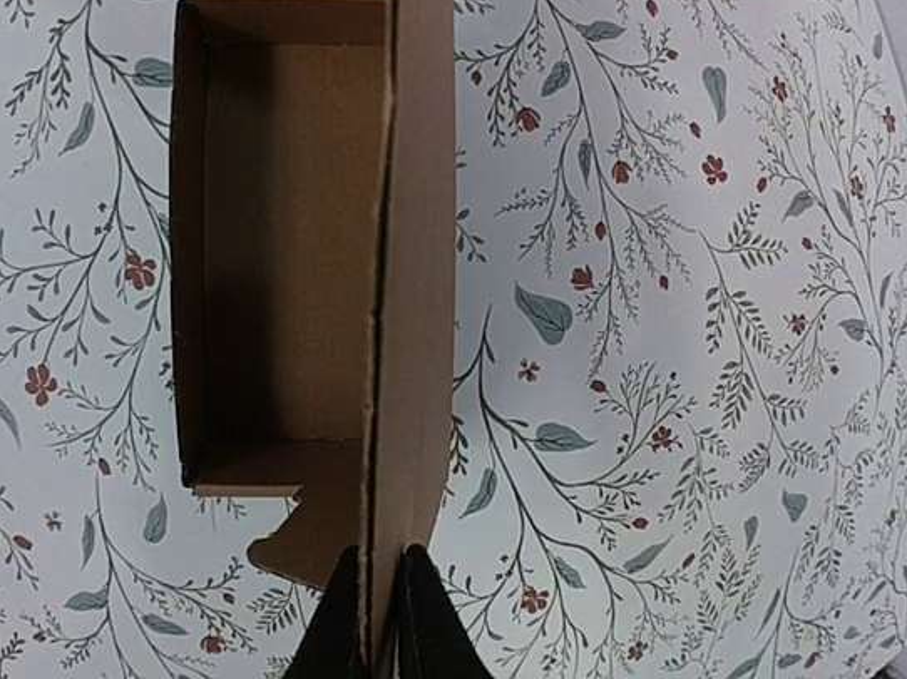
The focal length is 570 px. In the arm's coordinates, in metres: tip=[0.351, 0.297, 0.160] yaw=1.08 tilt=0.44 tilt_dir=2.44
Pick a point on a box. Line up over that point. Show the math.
Box: pixel (312, 168)
Where the gripper would land: (382, 567)
Gap right in the picture ≈ -0.012 m
Gap up in the picture ≈ 0.095 m
Picture right, in the arm's axes = (cos(yaw), sin(yaw)) = (cos(1.08), sin(1.08)) = (0.471, 0.882)
Picture up, in the arm's axes = (-sin(yaw), cos(yaw)) = (-0.882, 0.471)
Move = gap right × picture right + gap up × picture up = -0.012 × (0.471, 0.882) + 0.095 × (-0.882, 0.471) = (-0.089, 0.034) m
Goal = tip + move = (0.351, 0.297) + (-0.089, 0.034) = (0.262, 0.331) m
Length of the move = √((-0.089)² + 0.034²) = 0.095 m
Lined up before moving (within 0.02 m)? 0.095 ≥ 0.02, so no
